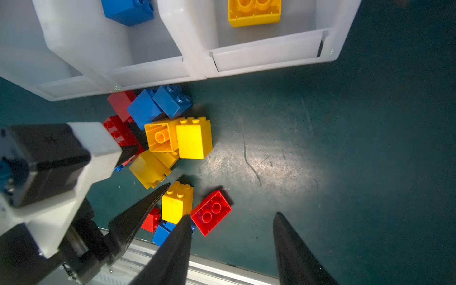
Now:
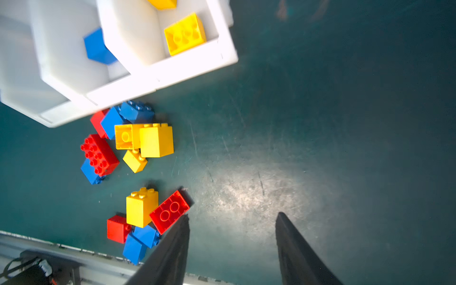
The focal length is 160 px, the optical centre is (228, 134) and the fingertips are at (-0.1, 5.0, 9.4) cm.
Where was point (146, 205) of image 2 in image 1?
[185, 205]
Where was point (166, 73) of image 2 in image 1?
[230, 63]
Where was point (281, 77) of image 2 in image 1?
[375, 85]
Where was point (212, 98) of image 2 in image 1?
[275, 96]
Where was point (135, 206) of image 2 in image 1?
[173, 205]
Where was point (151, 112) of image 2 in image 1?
[190, 104]
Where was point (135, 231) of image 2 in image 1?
[166, 224]
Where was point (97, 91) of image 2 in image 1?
[125, 70]
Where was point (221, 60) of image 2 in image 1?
[315, 57]
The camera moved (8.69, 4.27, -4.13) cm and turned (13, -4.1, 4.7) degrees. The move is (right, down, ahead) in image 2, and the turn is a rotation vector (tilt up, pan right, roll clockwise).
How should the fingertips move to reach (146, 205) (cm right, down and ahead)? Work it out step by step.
In image 1: (185, 205)
Lens distortion: small
With the camera's turn undone = (185, 205) rotated by (-13, 4.1, -4.7) degrees = (200, 256)
Disparity in x = 200 - 146 = 54 px
Pixels from centre = 200 - 228 = -28 px
Depth = (focal length * move right - pixels from centre * move ahead) / disparity = (160 * 8.69 - (-28) * (-4.13)) / 54 = (1390.4 - 115.64) / 54 = 1274.76 / 54 = 23.6 cm
Right of the camera: about -12.2 cm
Down from the camera: about 9.8 cm
From the fingertips = (right, down, depth) - fingertips = (-12.2, 9.8, 23.6) - (-0.1, 5.0, 9.4) = (-12.1, 4.8, 14.2) cm
Between the fingers? no
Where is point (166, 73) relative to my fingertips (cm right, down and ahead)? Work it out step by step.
In image 1: (230, 63)
Lens distortion: small
With the camera's turn undone = (230, 63) rotated by (-13, 4.1, -4.7) degrees = (237, 103)
Disparity in x = 237 - 166 = 71 px
Pixels from centre = 237 - 228 = 9 px
Depth = (focal length * move right - pixels from centre * move ahead) / disparity = (160 * 8.69 - 9 * (-4.13)) / 71 = (1390.4 - (-37.17)) / 71 = 1427.57 / 71 = 20.1 cm
Right of the camera: about -7.7 cm
Down from the camera: about -7.2 cm
From the fingertips = (right, down, depth) - fingertips = (-7.7, -7.2, 20.1) - (-0.1, 5.0, 9.4) = (-7.6, -12.2, 10.7) cm
Between the fingers? no
